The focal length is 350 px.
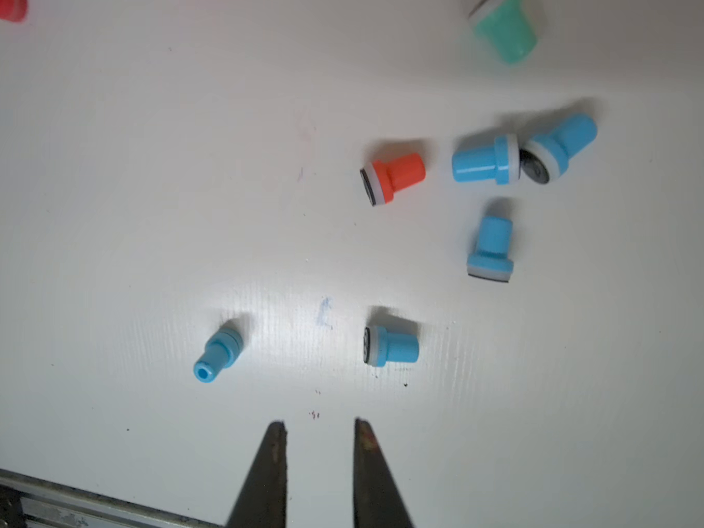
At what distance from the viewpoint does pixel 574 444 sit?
27.2cm

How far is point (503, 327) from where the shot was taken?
0.832 feet

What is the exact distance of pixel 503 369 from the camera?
0.858ft

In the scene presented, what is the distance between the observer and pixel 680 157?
0.217 meters

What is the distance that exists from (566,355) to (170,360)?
303mm

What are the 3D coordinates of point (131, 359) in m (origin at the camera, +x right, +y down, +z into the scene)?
(-0.195, 0.078, 0.292)

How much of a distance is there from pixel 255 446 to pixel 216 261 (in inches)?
6.17

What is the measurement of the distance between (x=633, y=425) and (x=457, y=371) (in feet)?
0.392

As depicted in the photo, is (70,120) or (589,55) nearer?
(589,55)

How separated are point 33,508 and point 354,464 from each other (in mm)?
497

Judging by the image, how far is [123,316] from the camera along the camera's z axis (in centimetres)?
28.2

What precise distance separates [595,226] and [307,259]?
0.184 meters

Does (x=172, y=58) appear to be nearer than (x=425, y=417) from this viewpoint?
Yes

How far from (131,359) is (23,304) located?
113 millimetres

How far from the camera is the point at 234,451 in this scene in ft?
1.004

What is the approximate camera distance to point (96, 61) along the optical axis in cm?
22.9

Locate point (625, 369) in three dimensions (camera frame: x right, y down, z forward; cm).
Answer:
(17.9, 6.5, 25.3)

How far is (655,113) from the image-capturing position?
212 mm

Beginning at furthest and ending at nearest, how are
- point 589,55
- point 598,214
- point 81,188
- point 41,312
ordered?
point 41,312 → point 81,188 → point 598,214 → point 589,55

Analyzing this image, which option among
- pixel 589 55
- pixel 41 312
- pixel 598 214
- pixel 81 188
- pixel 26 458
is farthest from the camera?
pixel 26 458

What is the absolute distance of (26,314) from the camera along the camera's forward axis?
11.47 inches

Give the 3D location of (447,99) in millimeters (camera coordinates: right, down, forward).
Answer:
(58, -95, 218)
